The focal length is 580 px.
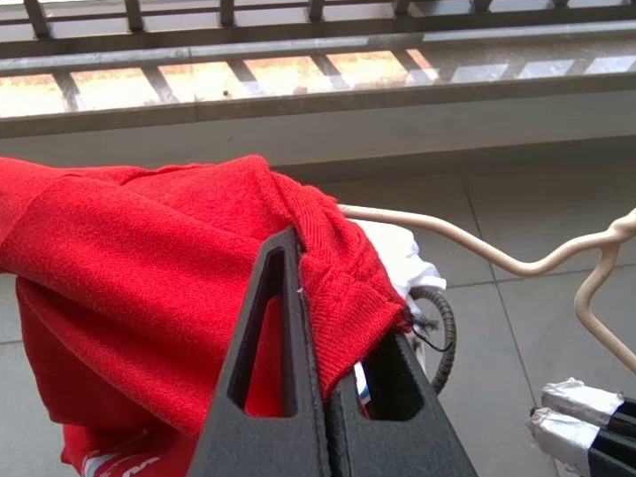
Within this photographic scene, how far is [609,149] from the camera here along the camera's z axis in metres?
1.206

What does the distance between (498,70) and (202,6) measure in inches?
18.23

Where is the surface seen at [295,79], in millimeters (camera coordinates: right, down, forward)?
(-37, -236, 870)

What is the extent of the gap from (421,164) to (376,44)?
28.5 centimetres

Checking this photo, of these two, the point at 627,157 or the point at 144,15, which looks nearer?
the point at 144,15

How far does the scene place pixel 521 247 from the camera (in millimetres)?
1126

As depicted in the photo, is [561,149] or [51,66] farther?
[561,149]

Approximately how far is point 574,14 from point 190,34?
0.592m

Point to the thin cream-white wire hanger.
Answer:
[617,238]

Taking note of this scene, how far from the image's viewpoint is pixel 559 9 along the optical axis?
36.79 inches

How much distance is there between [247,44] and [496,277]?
1.993 feet

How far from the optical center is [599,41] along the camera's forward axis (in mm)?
997

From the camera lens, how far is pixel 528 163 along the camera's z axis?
1.201 m

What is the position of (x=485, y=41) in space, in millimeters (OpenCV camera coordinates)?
(261, -311, 961)

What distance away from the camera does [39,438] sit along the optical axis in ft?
2.745

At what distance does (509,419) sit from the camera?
97.5cm

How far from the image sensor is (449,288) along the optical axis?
1068 mm

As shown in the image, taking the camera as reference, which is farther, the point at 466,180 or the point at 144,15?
the point at 466,180
